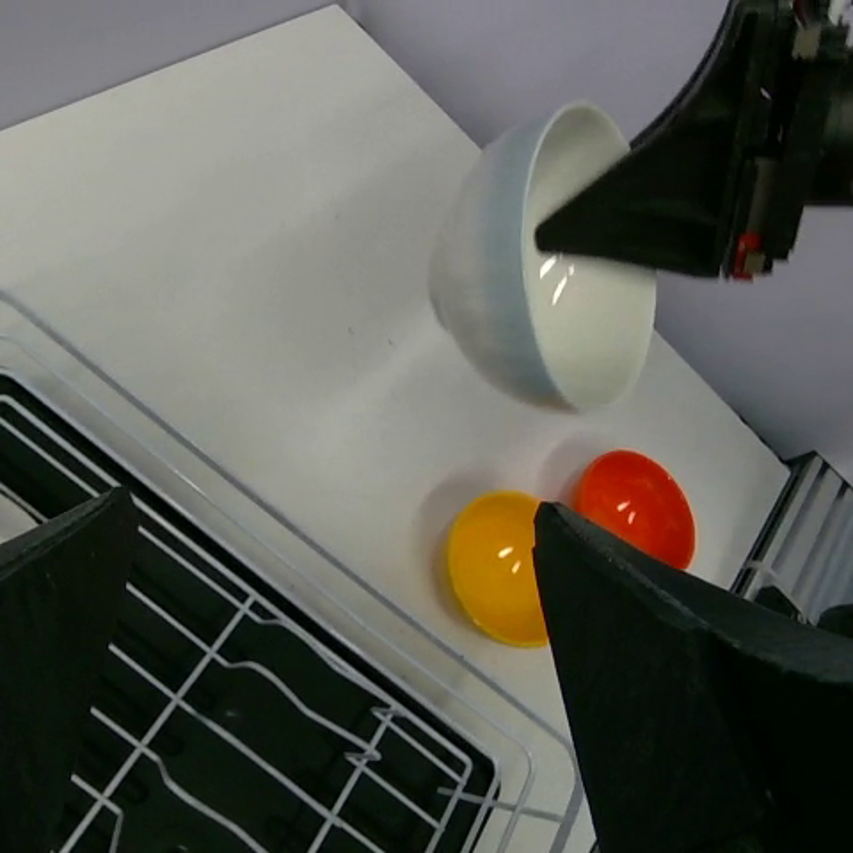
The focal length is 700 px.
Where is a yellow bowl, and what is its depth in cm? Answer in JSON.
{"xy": [491, 542], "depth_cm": 52.3}
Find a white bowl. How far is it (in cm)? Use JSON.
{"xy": [526, 342], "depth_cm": 24.9}
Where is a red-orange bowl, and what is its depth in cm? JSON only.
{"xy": [624, 493], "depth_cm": 58.7}
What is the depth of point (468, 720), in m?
0.494
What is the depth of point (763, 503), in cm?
68.9
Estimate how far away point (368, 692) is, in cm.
42.2
